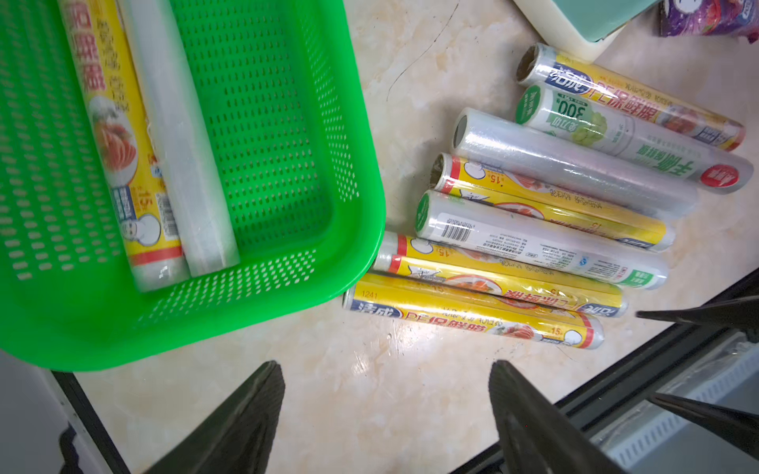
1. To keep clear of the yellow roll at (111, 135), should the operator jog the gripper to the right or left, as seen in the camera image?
right
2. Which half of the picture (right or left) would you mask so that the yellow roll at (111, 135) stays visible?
right
